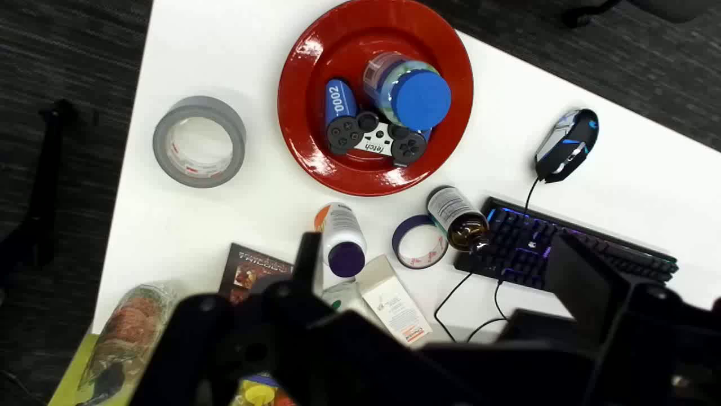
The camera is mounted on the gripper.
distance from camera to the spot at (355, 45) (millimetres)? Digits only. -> 509
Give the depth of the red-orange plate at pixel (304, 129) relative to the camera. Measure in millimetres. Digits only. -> 526
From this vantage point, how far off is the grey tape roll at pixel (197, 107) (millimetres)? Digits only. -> 470
